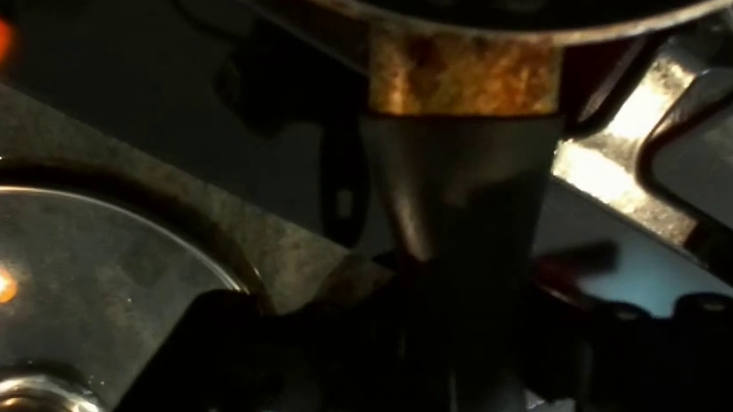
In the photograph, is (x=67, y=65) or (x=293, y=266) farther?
(x=293, y=266)

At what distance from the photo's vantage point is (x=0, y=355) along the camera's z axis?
0.25 metres

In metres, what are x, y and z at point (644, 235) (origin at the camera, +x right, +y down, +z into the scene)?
(0.104, 0.011, 0.250)

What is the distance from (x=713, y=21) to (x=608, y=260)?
0.10 m

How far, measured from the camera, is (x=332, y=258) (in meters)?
0.26

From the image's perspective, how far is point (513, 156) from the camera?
138mm

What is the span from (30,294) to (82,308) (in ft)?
0.07

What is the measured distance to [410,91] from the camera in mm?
138

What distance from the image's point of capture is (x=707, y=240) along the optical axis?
0.23 m

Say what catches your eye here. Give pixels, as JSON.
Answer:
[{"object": "clear glass lid", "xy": [29, 317]}]

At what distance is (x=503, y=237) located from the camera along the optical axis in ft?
0.47

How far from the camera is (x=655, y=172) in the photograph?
254 mm

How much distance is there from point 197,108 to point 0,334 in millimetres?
128

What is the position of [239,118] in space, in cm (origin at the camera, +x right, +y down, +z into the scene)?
(-4.5, -3.1, 22.5)

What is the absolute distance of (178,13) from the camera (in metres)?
0.21

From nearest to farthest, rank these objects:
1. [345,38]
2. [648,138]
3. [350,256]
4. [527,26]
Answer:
1. [527,26]
2. [345,38]
3. [648,138]
4. [350,256]

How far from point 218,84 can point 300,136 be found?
34mm

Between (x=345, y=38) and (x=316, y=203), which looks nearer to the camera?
(x=345, y=38)
